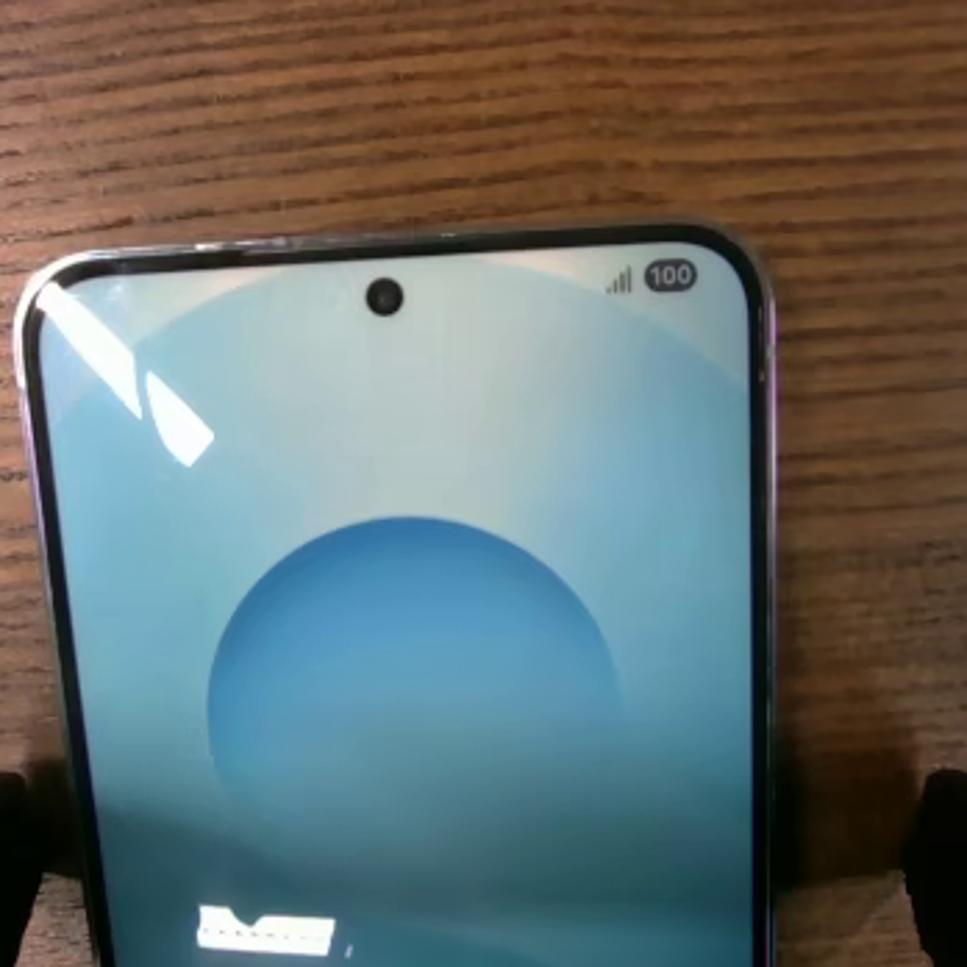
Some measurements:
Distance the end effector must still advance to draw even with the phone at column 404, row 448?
1.0 centimeters
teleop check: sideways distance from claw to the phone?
Left by 0.7 centimeters
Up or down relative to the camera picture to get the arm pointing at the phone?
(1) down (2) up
2
